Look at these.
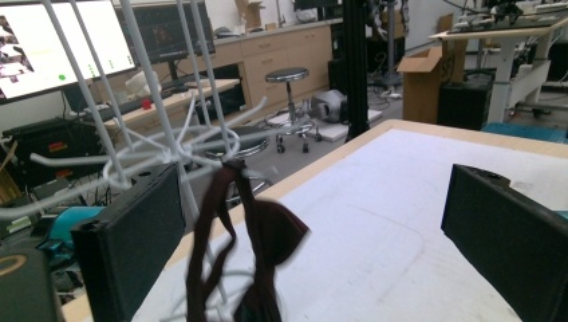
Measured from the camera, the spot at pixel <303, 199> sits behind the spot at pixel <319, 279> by 16cm.
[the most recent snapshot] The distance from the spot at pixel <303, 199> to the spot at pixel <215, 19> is 296cm.
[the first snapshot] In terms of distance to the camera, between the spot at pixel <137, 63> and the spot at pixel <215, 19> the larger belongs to the spot at pixel <215, 19>.
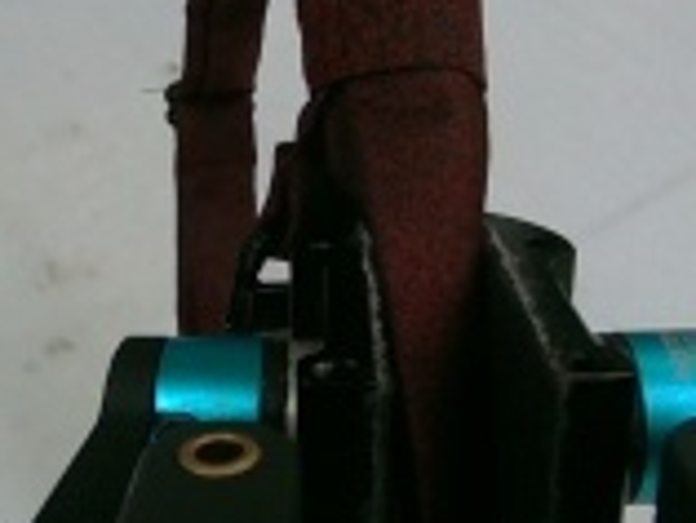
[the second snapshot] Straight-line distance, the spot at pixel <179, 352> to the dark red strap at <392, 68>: 3cm.
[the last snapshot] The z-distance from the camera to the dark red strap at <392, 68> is 10cm.
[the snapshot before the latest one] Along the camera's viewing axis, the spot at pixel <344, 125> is 251cm out.
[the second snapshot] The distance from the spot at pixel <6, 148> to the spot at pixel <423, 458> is 30cm.
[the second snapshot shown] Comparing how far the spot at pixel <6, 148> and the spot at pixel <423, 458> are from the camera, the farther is the spot at pixel <6, 148>.
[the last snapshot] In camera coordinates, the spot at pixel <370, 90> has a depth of 10cm.
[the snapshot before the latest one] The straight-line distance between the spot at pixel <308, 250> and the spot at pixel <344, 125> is 222cm.
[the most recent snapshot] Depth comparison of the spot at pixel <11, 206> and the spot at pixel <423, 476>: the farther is the spot at pixel <11, 206>.
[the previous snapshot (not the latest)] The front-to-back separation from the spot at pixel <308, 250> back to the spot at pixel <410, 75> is 192cm.
